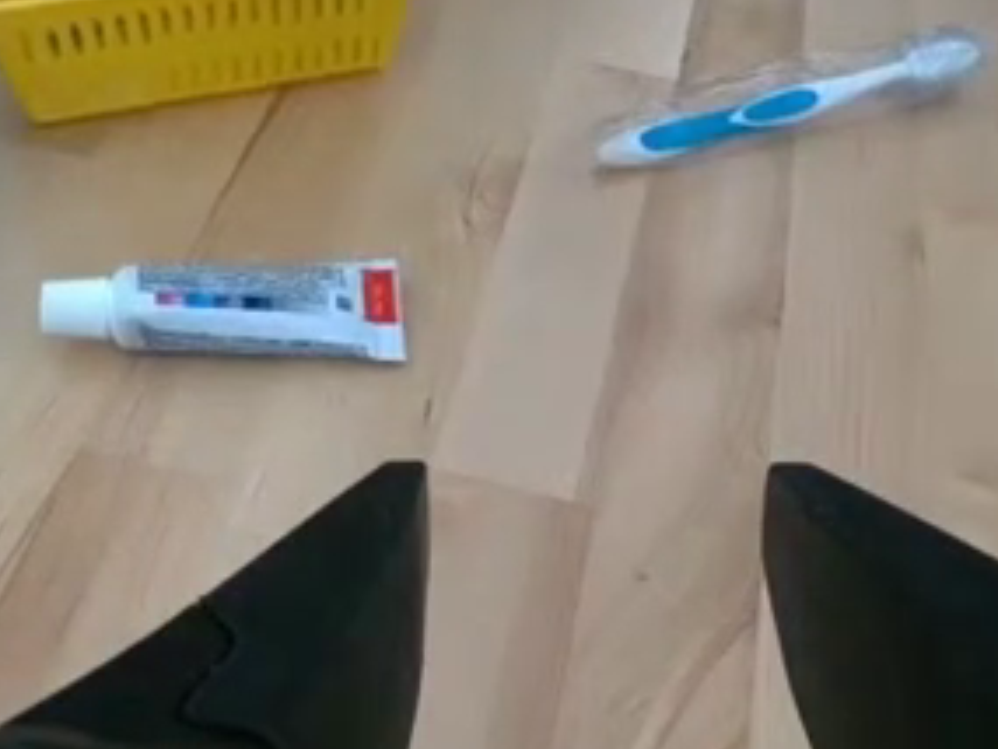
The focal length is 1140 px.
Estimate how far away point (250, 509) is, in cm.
29.7
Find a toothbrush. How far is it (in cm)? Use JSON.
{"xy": [936, 57], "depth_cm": 42.7}
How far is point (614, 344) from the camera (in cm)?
34.3
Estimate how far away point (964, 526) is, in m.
0.312
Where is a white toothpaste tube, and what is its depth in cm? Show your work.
Position in the image: (292, 313)
Edges: (40, 311), (397, 311)
Apparent span = 397 - 40 = 357 px
True span ≈ 9.9 cm
Depth = focal length × true span / apparent span = 1140 × 9.9 / 357 = 31.6 cm
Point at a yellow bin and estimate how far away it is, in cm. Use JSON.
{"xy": [285, 15], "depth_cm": 37.3}
